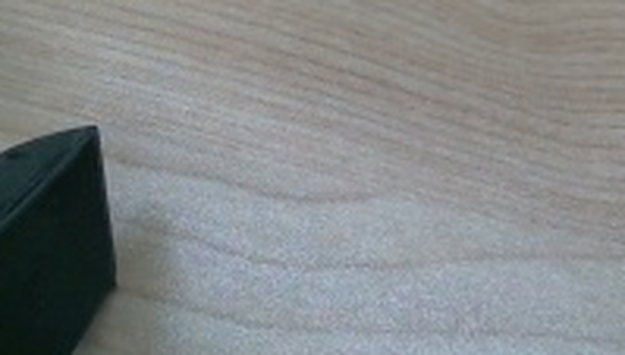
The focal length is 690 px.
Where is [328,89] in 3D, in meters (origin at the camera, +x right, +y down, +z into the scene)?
(0.003, -0.014, 0.110)

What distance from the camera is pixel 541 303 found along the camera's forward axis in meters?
0.095

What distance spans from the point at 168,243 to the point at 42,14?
0.049 meters

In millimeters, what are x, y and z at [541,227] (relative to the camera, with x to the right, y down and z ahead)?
(34, 7, 99)

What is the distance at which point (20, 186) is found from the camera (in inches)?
2.79

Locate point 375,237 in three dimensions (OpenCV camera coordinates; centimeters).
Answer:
(0.9, 0.9, 10.1)

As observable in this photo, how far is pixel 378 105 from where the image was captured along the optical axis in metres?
0.108

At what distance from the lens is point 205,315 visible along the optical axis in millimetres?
99

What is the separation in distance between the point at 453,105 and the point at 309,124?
0.023 m

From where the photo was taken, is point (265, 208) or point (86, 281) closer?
point (86, 281)

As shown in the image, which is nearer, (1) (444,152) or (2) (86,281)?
(2) (86,281)

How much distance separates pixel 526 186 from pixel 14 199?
0.069m

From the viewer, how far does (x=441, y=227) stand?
0.330ft

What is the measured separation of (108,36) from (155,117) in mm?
19

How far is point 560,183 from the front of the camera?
0.332 feet

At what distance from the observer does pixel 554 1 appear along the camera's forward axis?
0.113 m

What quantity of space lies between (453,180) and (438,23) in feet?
0.093

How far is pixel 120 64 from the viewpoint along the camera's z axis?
11.5 cm

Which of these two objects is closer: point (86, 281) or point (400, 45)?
point (86, 281)

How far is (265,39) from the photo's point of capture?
11.5cm

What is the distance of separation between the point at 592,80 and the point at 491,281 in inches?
1.49
